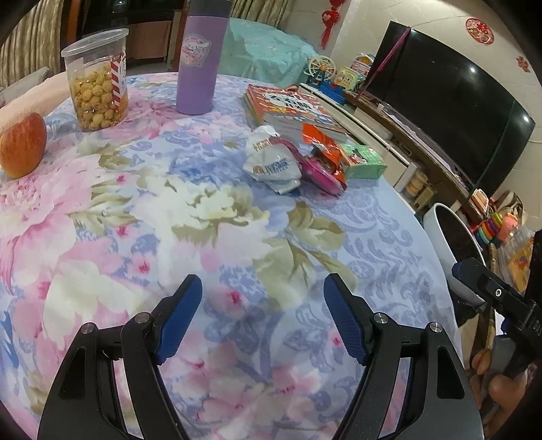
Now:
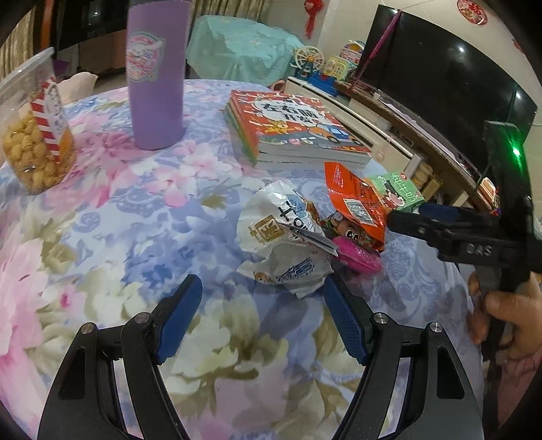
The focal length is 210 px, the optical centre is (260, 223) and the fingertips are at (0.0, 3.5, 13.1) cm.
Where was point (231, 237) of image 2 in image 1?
[240, 163]
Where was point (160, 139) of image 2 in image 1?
[196, 108]
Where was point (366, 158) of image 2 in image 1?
[343, 137]
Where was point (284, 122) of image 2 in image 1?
[284, 107]
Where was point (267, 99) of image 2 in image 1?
[274, 92]
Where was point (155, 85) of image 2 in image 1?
[200, 71]
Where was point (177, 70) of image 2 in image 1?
[215, 64]
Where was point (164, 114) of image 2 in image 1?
[202, 92]
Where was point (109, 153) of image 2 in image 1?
[155, 113]
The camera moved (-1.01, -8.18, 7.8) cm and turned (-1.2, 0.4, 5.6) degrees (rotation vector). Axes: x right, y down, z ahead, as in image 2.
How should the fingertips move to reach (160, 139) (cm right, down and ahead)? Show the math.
In image 1: (196, 108)
Lens distortion: too large to triangulate
Estimated depth ≈ 19.2 cm
Right of the camera ≈ -10.6 cm
Down from the camera ≈ -8.9 cm
Offset = (right, down, depth) - fingertips = (-10.6, -8.9, 19.2) - (0.0, 3.5, 13.1) = (-10.6, -12.4, 6.1) cm
Is that point where the fingertips would close? no
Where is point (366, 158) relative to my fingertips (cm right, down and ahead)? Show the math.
In image 1: (343, 137)
Lens distortion: too large to triangulate
Estimated depth ≈ 23.1 cm
Right of the camera ≈ 13.4 cm
Down from the camera ≈ -8.1 cm
Offset = (right, down, depth) - fingertips = (13.4, -8.1, 23.1) - (0.0, 3.5, 13.1) = (13.4, -11.6, 10.0) cm
Is that point where the fingertips would close? no
